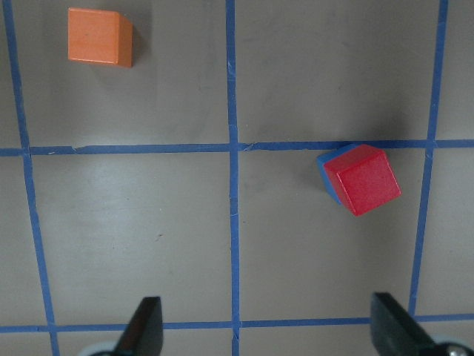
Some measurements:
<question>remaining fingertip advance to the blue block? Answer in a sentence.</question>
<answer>Ignoring sideways offset, the blue block is ahead of the fingertips along the gripper's pointing direction by 24.3 centimeters.</answer>
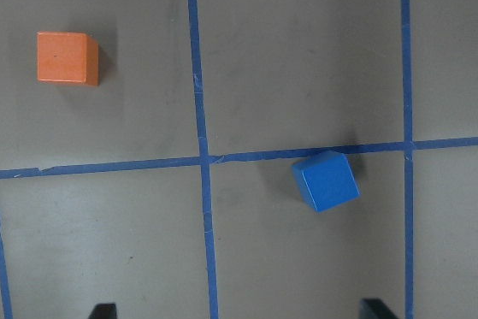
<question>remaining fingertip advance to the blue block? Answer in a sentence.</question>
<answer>Ignoring sideways offset, the blue block is ahead of the fingertips along the gripper's pointing direction by 25.5 centimeters.</answer>
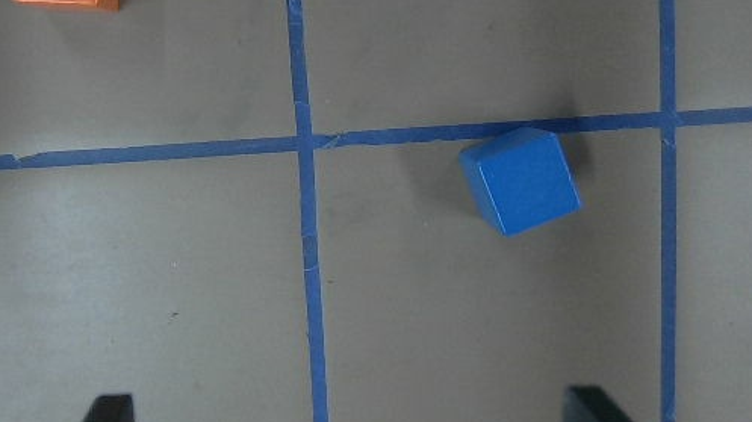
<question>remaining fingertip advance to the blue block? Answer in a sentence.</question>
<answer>Ignoring sideways offset, the blue block is ahead of the fingertips along the gripper's pointing direction by 25.3 centimeters.</answer>
